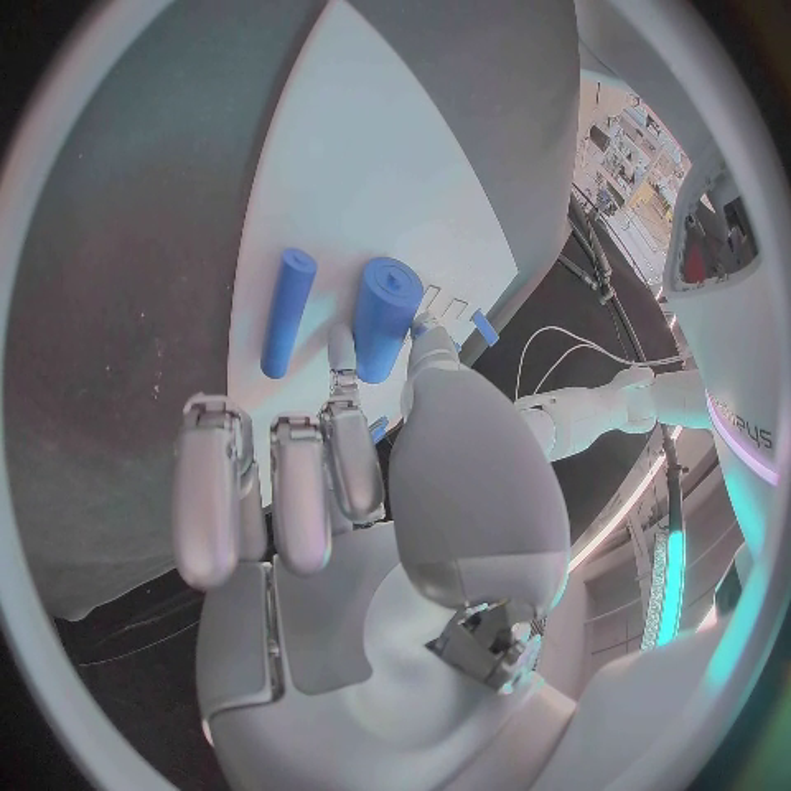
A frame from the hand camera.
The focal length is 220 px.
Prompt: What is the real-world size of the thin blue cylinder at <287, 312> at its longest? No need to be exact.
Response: 49mm

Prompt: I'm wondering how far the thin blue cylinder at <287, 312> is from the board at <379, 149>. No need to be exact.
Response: 64mm

